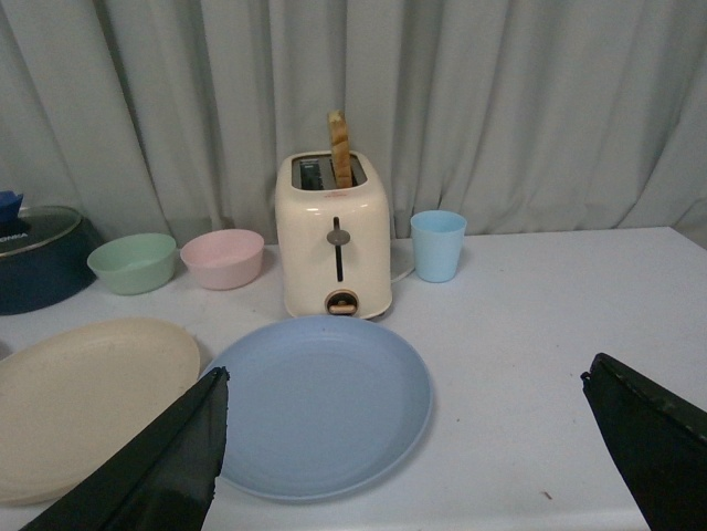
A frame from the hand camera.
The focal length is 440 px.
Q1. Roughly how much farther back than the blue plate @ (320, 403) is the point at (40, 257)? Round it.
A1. Looks like 0.14 m.

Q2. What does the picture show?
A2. A cream toaster with a slice of bread in it stands on a white table among plates, bowls, a cup and a pot, with dark gripper fingers in the foreground.

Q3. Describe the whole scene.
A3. A white table stands in front of a pale grey curtain, with a cream toaster holding a slice of bread near the middle. To its left are a pink bowl, a green bowl and a dark blue pot with a lid, and to its right is a light blue cup. A beige plate and a blue plate lie in front, and two black gripper fingers reach in from the lower edges.

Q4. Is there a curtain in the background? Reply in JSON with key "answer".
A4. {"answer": "yes"}

